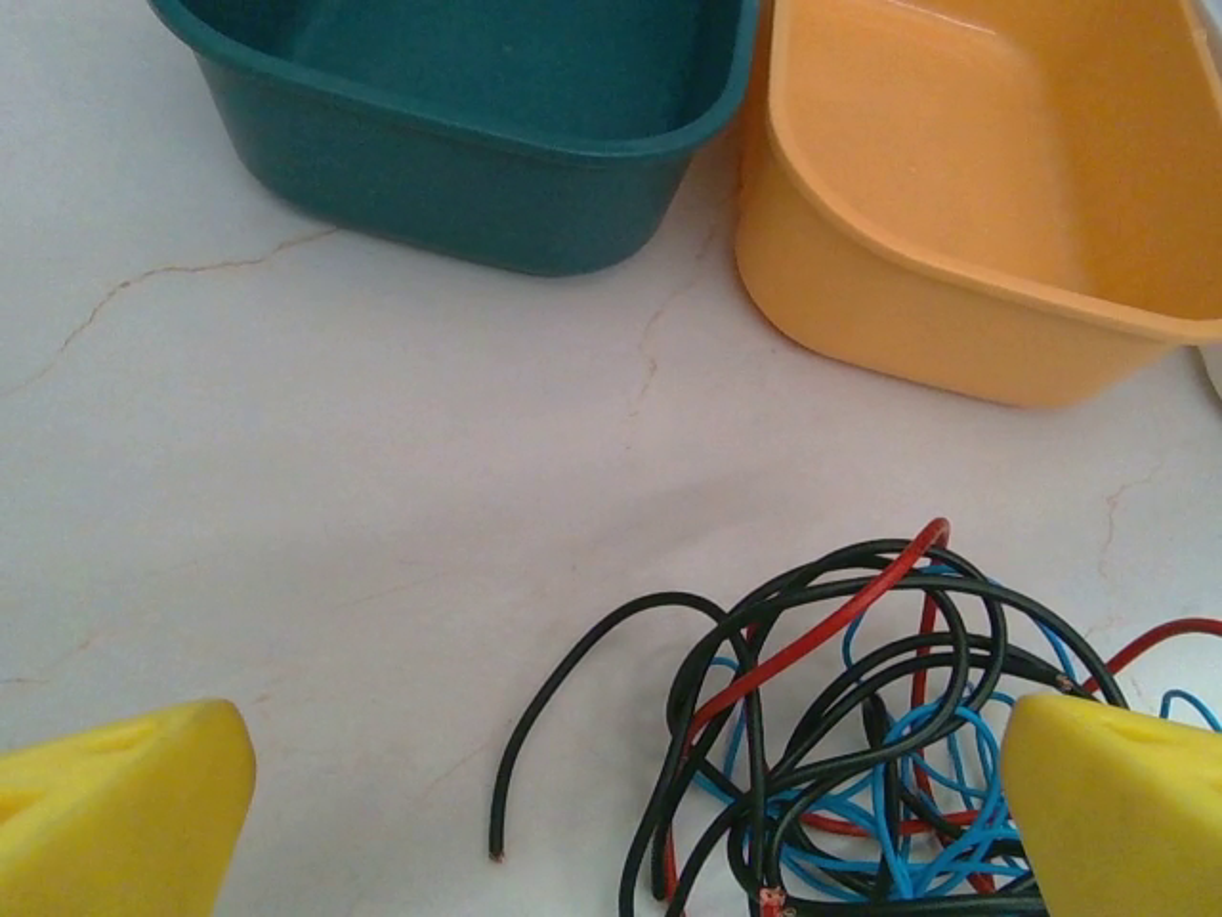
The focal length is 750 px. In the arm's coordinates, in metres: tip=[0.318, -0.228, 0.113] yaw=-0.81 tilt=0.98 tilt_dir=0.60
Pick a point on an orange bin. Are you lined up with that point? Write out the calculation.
Orange bin: pixel (982, 180)
Where the gripper would land, going straight down: (532, 802)
Gap right in the image ≈ 0.175 m
Gap up in the image ≈ 0.236 m
Image right, in the arm's axes = (cos(yaw), sin(yaw)) = (cos(-0.81), sin(-0.81)) = (0.689, -0.724)
Image up, in the arm's axes = (-sin(yaw), cos(yaw)) = (0.724, 0.689)
Move = gap right × image right + gap up × image up = 0.175 × (0.689, -0.724) + 0.236 × (0.724, 0.689) = (0.291, 0.036) m
Goal = tip + move = (0.318, -0.228) + (0.291, 0.036) = (0.609, -0.192) m
Distance to move = √(0.291² + 0.036²) = 0.293 m
Lined up (within 0.02 m)? 0.293 ≥ 0.02, so no
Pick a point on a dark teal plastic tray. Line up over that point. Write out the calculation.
Dark teal plastic tray: pixel (520, 134)
Where the gripper would land, going straight down: (532, 802)
Gap right in the image ≈ -0.018 m
Gap up in the image ≈ 0.142 m
Image right, in the arm's axes = (cos(yaw), sin(yaw)) = (cos(-0.81), sin(-0.81)) = (0.689, -0.724)
Image up, in the arm's axes = (-sin(yaw), cos(yaw)) = (0.724, 0.689)
Move = gap right × image right + gap up × image up = -0.018 × (0.689, -0.724) + 0.142 × (0.724, 0.689) = (0.090, 0.111) m
Goal = tip + move = (0.318, -0.228) + (0.090, 0.111) = (0.408, -0.117) m
Distance to move = √(0.090² + 0.111²) = 0.143 m
Lined up before moving (within 0.02 m)? 0.143 ≥ 0.02, so no
